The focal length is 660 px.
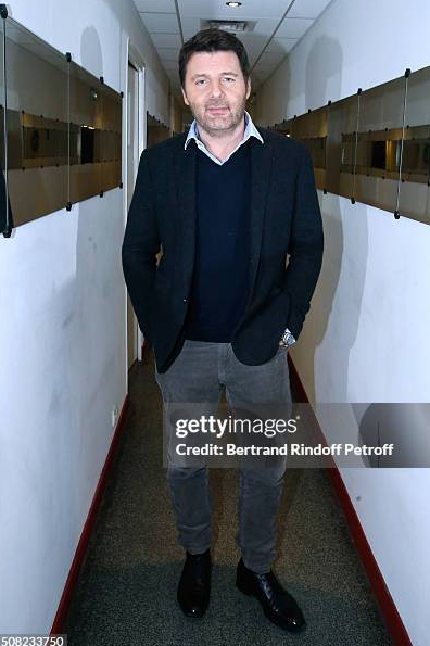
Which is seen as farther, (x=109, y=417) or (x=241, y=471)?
(x=109, y=417)

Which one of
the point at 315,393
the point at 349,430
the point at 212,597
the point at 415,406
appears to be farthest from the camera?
the point at 315,393

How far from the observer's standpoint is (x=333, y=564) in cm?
265

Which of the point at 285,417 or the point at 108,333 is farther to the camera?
the point at 108,333

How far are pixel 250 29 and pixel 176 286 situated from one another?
11.1 ft

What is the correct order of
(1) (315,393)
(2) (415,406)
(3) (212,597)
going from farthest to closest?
(1) (315,393), (3) (212,597), (2) (415,406)

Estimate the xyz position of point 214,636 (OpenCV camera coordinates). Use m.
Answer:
(0.00, 1.05, 2.22)

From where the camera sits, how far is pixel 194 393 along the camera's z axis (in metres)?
2.17

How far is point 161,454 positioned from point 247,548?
137cm

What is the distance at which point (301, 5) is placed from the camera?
3.90 m

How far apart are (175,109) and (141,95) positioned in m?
4.58

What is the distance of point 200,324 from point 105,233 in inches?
53.4

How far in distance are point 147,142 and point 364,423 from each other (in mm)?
3304

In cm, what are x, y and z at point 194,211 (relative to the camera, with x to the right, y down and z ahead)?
(-6, -33, 198)

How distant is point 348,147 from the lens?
315 cm

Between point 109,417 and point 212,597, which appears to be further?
point 109,417

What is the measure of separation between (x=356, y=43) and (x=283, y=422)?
1863 mm

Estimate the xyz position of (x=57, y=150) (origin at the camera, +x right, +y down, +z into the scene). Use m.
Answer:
(-0.49, -0.54, 2.07)

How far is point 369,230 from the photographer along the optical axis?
8.83ft

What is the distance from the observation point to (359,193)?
287cm

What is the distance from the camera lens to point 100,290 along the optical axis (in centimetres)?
312

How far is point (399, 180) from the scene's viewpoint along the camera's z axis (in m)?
2.23

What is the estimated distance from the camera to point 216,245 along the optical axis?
203 centimetres
